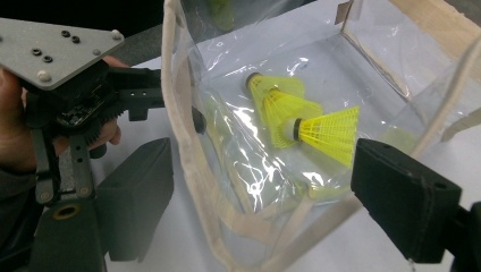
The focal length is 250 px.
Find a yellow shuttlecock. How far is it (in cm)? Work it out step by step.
Position in the image: (326, 132)
Opposite edges: (283, 127), (354, 136)
Size in the image = √((354 − 283)² + (136 − 127)²) = 72 px
Real size ≈ 7.3 cm
Distance from the camera = focal length × real size ÷ size in the image = 250 × 7.3 ÷ 72 = 25.3 cm
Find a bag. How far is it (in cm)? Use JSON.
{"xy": [360, 60], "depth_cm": 34.1}
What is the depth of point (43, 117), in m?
0.178
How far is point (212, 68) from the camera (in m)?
0.361
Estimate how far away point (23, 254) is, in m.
0.264
